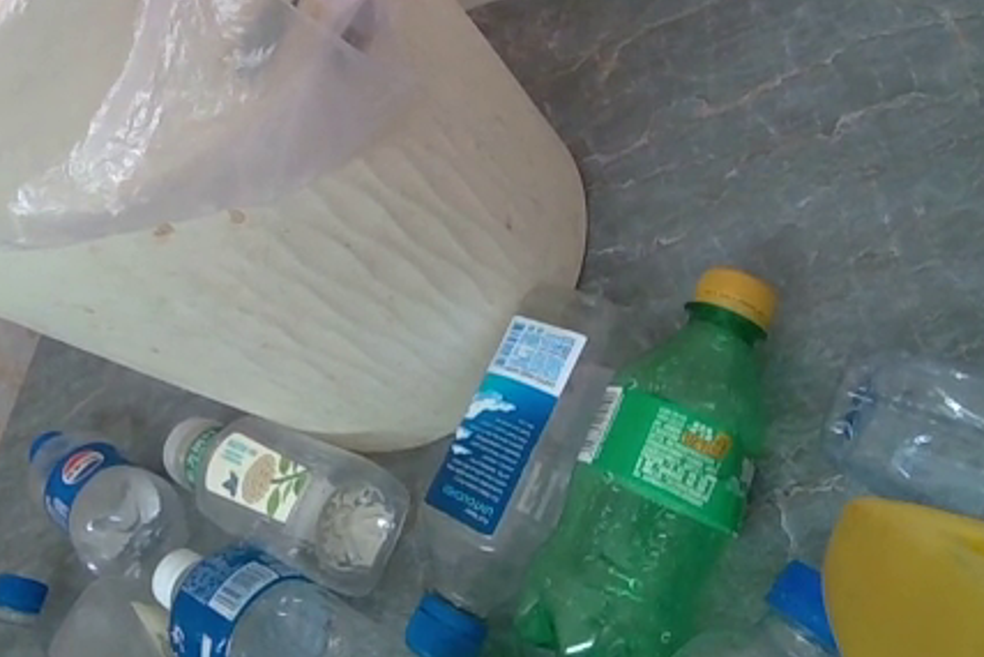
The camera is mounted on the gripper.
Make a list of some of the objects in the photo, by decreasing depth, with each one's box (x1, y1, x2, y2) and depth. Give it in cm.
1. clear plastic bottle: [28, 431, 189, 592]; 50.8 cm
2. clear plastic bottle: [164, 417, 410, 597]; 40.6 cm

